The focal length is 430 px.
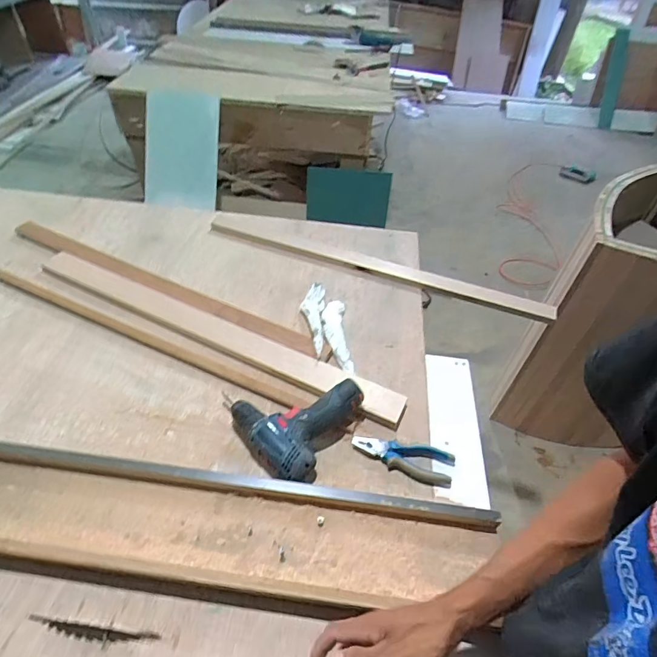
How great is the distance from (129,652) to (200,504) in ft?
0.571

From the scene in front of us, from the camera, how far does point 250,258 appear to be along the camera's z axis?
1017 mm

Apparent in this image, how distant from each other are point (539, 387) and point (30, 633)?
144.5 centimetres

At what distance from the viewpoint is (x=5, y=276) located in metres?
0.910

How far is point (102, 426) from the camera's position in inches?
27.43

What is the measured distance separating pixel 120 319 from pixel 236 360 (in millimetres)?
264

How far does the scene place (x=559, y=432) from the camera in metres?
1.546

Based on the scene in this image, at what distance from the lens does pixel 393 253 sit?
106.3cm

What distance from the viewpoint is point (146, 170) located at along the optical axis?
80.25 inches

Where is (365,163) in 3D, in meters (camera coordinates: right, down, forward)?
(0.167, -0.742, 1.920)

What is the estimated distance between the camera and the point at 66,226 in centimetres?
104.9

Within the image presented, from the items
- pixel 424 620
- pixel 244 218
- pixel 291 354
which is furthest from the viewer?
pixel 244 218

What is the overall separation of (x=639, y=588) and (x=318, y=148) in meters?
1.886

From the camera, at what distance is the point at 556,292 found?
1.177 m

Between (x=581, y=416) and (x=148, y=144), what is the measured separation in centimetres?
209.1

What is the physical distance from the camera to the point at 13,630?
503mm

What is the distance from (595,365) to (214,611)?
525 millimetres

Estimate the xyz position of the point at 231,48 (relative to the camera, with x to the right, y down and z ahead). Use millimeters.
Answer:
(-552, -1598, 2441)

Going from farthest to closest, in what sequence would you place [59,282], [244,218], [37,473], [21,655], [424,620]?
[244,218], [59,282], [37,473], [21,655], [424,620]

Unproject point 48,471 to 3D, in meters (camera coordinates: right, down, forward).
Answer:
(-0.409, 0.208, 0.624)

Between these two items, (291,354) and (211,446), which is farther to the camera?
(291,354)

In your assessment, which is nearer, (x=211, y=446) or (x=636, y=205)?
(x=211, y=446)

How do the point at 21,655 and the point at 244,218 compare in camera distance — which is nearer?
the point at 21,655
